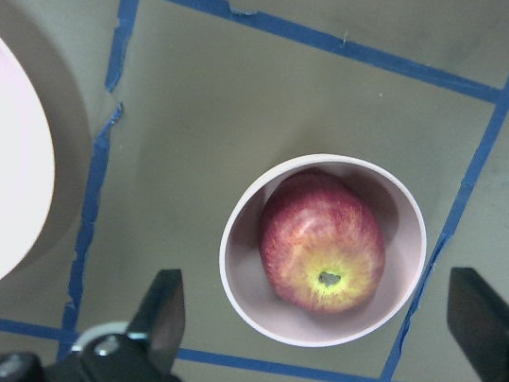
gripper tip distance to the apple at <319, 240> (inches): 2.9
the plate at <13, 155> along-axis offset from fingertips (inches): 4.0
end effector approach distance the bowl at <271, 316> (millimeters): 98
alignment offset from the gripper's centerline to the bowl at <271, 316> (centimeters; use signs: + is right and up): [-2.0, -7.0]
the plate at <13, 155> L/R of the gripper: left
